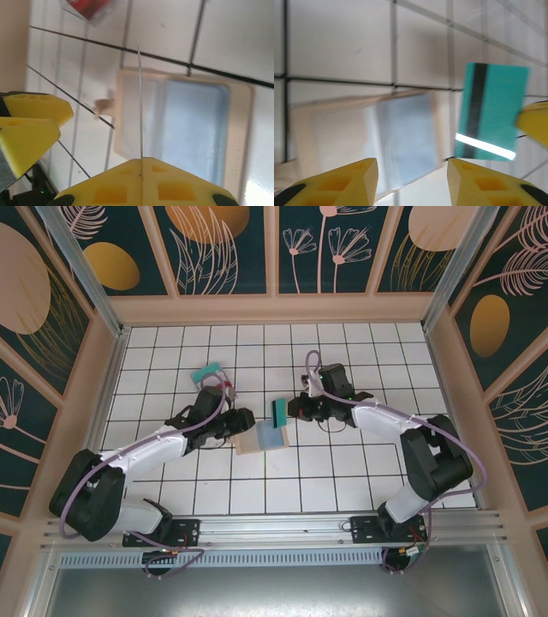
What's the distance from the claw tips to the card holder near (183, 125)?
10.7 cm.
